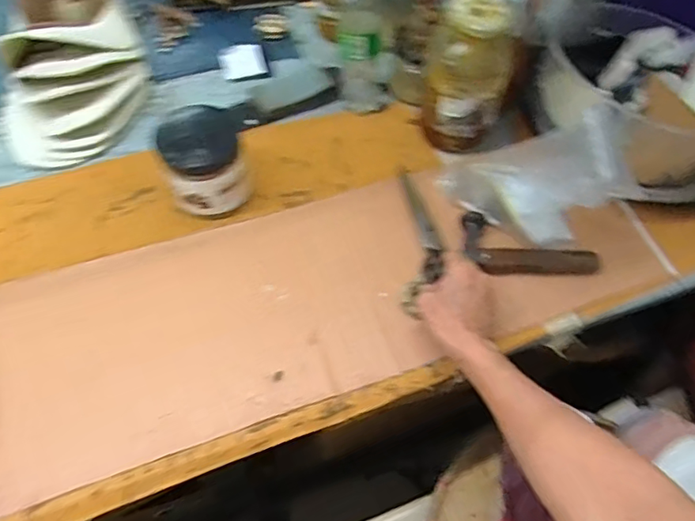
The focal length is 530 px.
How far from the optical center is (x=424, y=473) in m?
1.184

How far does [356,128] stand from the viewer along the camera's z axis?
0.710m

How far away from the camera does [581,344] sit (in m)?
0.797

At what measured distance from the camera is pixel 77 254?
59.9cm

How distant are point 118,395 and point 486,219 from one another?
434 mm

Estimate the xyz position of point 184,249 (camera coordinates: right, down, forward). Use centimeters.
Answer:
(-17.9, -1.2, 59.5)

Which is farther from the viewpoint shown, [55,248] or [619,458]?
[55,248]

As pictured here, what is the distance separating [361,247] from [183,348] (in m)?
0.217

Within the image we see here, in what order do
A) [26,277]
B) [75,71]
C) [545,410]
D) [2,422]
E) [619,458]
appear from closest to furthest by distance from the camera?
[619,458] < [545,410] < [2,422] < [26,277] < [75,71]

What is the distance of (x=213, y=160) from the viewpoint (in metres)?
0.573

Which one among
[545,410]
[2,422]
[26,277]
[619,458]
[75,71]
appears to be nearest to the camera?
[619,458]

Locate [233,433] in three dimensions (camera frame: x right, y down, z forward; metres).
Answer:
(-0.105, 0.160, 0.497)

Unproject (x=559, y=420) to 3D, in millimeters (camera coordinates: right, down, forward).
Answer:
(145, 110, 358)

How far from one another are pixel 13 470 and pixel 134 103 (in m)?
0.457

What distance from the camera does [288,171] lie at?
2.156 ft

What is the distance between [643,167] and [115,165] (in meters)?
0.638

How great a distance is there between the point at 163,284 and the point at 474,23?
426mm

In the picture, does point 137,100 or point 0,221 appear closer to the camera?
point 0,221

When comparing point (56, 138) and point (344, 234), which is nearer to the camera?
point (344, 234)

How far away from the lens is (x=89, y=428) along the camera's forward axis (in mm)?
506

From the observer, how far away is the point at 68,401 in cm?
51.5

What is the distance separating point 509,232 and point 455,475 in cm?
31.9

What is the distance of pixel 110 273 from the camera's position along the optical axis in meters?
0.578
